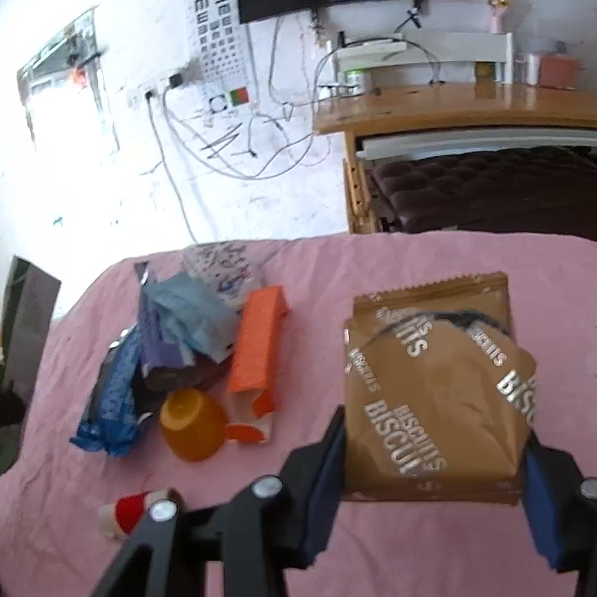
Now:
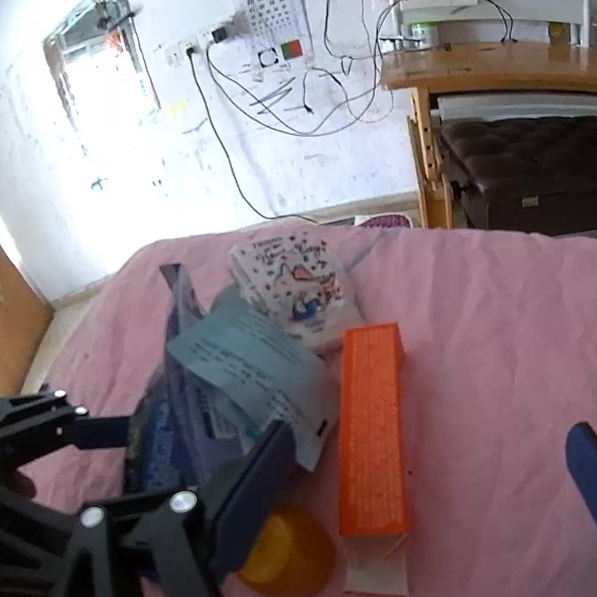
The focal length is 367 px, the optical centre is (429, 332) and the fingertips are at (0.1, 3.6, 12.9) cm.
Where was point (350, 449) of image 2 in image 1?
[241, 350]
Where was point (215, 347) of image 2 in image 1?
[171, 293]
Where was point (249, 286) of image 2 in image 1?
[193, 269]
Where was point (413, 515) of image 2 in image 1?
[280, 397]
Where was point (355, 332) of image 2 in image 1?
[255, 292]
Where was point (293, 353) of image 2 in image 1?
[217, 303]
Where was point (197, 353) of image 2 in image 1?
[160, 294]
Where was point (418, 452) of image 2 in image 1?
[289, 363]
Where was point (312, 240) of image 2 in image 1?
[236, 245]
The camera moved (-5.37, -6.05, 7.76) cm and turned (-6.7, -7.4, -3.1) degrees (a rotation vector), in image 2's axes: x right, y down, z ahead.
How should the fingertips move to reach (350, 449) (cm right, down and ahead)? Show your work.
In image 1: (241, 350)
Lens distortion: large, but it has little effect on this depth
With the camera's turn undone = (241, 350) rotated by (6.7, 7.4, 3.1) degrees = (298, 299)
Shift in y = 299 - 449 = -150 px
Pixels from centre = 299 - 332 = -33 px
Depth = (focal length * move down - pixels from centre * move ahead) / shift = (367 * (-6.05) - (-33) * 7.76) / (-150) = (-2220.35 - (-256.08)) / (-150) = -1964.27 / (-150) = 13.1 cm
Right of the camera ≈ -3.0 cm
Down from the camera ≈ 4.4 cm
From the fingertips = (right, down, depth) - fingertips = (-3.0, 4.4, 13.1) - (0.1, 3.6, 12.9) = (-3.1, 0.8, 0.2) cm
If I closed now, would that point be between the fingertips? maybe
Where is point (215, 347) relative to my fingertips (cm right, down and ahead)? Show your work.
In image 1: (171, 293)
Lens distortion: too large to triangulate
Depth ≈ 12.7 cm
Right of the camera ≈ -8.4 cm
Down from the camera ≈ 0.6 cm
From the fingertips = (right, down, depth) - fingertips = (-8.4, 0.6, 12.7) - (0.1, 3.6, 12.9) = (-8.5, -3.0, -0.2) cm
If I closed now, would that point be between the fingertips? no
